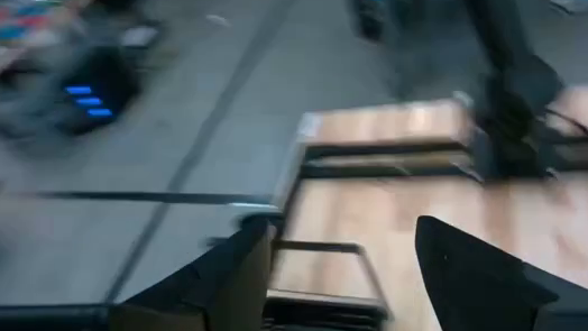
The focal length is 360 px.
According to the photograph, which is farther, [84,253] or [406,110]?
[84,253]

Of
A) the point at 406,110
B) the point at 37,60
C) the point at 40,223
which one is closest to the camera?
the point at 406,110

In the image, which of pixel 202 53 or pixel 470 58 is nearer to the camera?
pixel 470 58

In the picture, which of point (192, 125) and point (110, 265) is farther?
point (192, 125)

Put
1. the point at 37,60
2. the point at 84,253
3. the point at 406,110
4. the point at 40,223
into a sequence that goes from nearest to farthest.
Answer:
the point at 406,110, the point at 84,253, the point at 40,223, the point at 37,60

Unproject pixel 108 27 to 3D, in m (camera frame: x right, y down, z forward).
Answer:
(-1.674, -1.245, 3.343)

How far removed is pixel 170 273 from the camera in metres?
1.793

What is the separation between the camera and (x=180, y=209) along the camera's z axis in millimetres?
2101

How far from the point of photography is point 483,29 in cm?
43.3

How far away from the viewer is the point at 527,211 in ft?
1.646

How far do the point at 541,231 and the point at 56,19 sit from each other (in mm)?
3461

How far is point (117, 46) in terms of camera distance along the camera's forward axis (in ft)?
10.186

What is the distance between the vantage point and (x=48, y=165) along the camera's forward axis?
3.054 metres

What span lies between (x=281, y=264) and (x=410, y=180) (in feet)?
0.858

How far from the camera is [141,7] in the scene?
3617 mm

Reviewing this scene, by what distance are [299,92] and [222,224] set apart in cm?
105.7

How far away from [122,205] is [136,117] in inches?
39.82

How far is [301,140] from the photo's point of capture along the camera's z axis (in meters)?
0.781

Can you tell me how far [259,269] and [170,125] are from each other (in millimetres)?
2871

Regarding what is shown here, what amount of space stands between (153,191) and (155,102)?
110.3cm

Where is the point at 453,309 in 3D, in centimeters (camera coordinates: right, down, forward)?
(3.7, 3.3, 8.2)

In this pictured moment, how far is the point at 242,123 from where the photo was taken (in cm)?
244.8

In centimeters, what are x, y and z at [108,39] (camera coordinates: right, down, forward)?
(-150.6, -102.0, 300.8)
